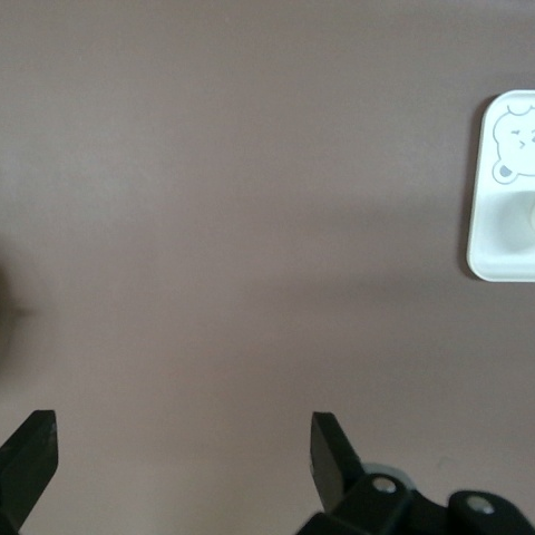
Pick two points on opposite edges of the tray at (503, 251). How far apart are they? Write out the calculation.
Physical span ≈ 22.5 cm
Opposite edges: (514, 90), (514, 281)
Span in the image = 281 − 90 = 191 px
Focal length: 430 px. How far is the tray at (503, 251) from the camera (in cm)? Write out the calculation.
Distance = focal length × physical span / span in the image = 430 × 22.5 / 191 = 50.7 cm
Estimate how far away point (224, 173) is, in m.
0.523
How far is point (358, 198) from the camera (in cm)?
52.4
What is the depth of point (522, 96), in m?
0.494
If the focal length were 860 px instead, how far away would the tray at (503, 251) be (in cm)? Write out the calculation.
Distance = focal length × physical span / span in the image = 860 × 22.5 / 191 = 101.3 cm
